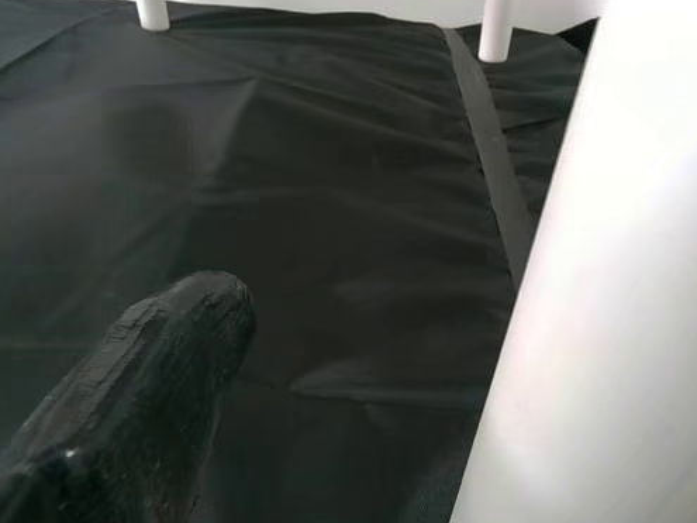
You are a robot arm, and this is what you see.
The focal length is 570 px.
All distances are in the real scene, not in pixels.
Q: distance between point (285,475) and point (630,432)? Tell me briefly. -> It comes to 9.3 centimeters.
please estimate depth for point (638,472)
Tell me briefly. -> The depth is 6.0 centimeters.
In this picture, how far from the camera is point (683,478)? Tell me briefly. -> Close to 5.8 centimeters.
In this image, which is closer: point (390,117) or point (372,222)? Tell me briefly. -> Point (372,222) is nearer.
